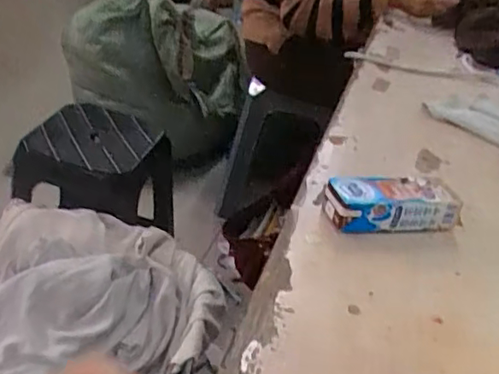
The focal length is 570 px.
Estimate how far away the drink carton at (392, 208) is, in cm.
61.1
